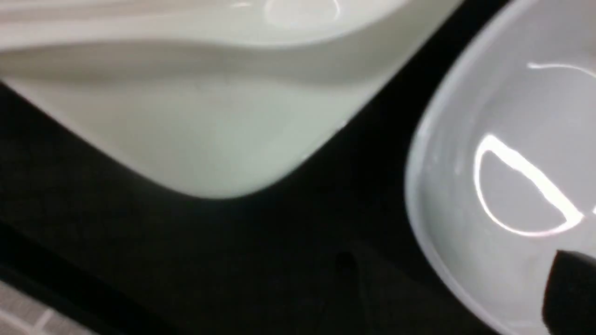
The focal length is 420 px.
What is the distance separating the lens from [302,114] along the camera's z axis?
14.8cm

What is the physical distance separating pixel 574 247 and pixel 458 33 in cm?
10.6

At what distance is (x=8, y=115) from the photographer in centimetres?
13.9

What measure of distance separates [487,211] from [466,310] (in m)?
0.045

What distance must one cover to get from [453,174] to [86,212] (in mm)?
137

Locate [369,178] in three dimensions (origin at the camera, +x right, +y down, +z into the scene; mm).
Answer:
(24, 1, 162)

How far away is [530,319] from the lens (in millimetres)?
182

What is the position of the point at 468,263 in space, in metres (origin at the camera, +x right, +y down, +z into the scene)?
(0.068, 0.037, 0.178)

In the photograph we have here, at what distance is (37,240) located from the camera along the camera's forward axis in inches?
5.90

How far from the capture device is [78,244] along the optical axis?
152mm

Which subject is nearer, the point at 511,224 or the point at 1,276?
the point at 1,276

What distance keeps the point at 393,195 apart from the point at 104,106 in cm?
10.8

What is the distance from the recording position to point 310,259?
0.167m

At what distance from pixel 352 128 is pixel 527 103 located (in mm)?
69

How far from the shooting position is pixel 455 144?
0.162 metres

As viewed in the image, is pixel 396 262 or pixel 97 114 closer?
pixel 97 114

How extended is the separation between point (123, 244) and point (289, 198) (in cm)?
6.3

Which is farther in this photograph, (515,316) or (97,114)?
(515,316)

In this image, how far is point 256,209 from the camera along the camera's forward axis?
0.159 metres

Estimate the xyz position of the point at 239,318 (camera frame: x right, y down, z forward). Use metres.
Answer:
(-0.027, 0.058, 0.169)

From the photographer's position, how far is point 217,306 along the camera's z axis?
0.545 feet
